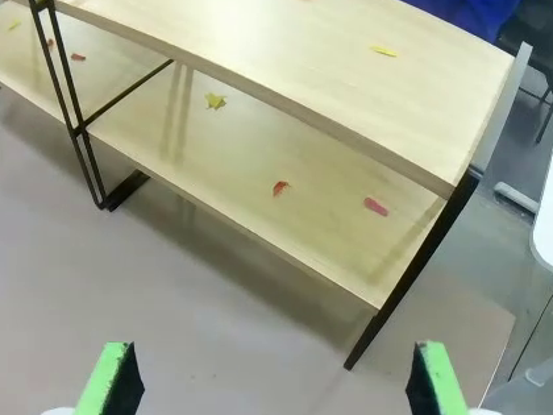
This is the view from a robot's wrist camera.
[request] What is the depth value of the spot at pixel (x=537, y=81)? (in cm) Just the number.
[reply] 230.4
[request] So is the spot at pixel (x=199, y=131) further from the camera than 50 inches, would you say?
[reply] No.
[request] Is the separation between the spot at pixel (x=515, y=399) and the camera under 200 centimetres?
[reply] Yes.
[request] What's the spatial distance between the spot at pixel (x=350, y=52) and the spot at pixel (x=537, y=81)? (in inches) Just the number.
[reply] 97.1
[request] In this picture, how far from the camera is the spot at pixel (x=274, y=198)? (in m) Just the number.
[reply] 0.488
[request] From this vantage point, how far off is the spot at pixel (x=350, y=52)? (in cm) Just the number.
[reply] 35.3
